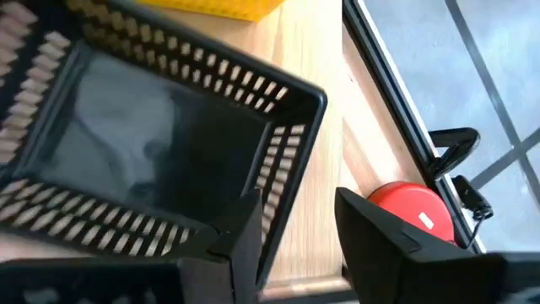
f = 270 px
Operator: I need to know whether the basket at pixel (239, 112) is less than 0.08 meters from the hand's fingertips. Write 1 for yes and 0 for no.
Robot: 0
